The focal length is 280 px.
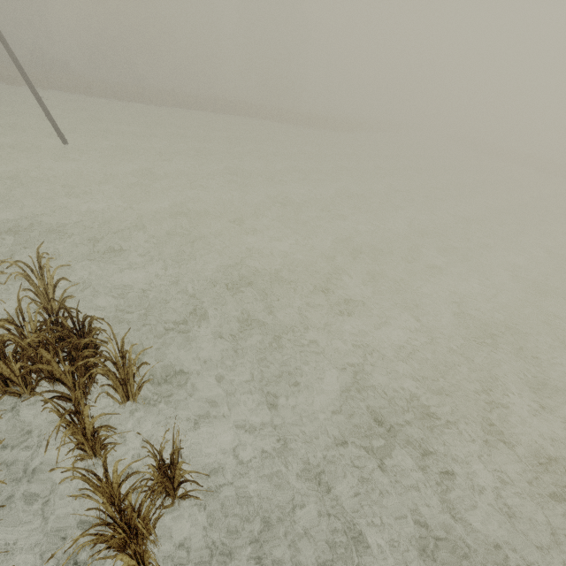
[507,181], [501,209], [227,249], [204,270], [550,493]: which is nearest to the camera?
[550,493]

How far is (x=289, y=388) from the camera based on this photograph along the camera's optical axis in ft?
19.6

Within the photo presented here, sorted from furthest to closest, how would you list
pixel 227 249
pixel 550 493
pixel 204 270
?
pixel 227 249
pixel 204 270
pixel 550 493

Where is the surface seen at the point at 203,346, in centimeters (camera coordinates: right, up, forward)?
(-182, -146, 652)

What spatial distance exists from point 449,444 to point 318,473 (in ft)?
9.17

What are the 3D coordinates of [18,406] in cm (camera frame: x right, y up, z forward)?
(-447, -208, 478)

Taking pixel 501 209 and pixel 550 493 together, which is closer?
pixel 550 493

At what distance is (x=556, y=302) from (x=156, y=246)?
15.5 metres

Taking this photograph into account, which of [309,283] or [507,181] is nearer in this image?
[309,283]

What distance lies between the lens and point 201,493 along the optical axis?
166 inches

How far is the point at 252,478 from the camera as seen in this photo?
449 centimetres

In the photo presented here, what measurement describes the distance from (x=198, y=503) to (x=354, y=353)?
452cm

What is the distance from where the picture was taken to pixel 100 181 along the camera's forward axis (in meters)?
13.7

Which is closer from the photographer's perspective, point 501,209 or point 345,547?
point 345,547

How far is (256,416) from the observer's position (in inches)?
210

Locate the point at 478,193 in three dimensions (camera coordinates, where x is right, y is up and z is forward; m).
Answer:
(17.49, 8.01, 25.27)

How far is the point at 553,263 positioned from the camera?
14.6m

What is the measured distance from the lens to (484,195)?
81.0 ft
